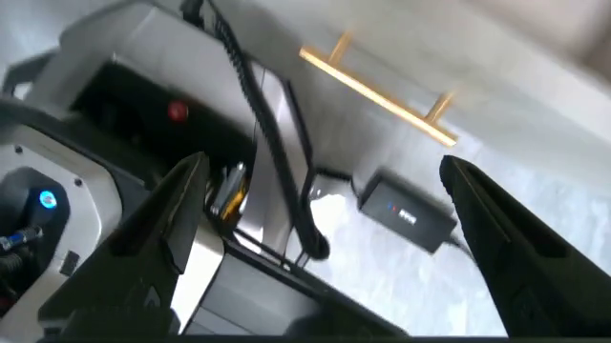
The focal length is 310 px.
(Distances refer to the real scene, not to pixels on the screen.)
Going straight from the spot at pixel (251, 74) to the spot at pixel (181, 44) covers 4.4 inches.
The spot at pixel (425, 152) lies at roughly 27.6 inches from the camera.
The range from the camera to the spot at pixel (314, 235) is 21.1 inches.
Of the spot at pixel (344, 109) and the spot at pixel (259, 275), the one in front from the camera's view is the spot at pixel (259, 275).
A string stretched from the spot at pixel (259, 275) to the spot at pixel (221, 73) would measure 11.8 inches.
Looking through the camera, the spot at pixel (251, 74) is about 17.3 inches away.
The distance from the camera to the spot at pixel (181, 44) is 17.6 inches.
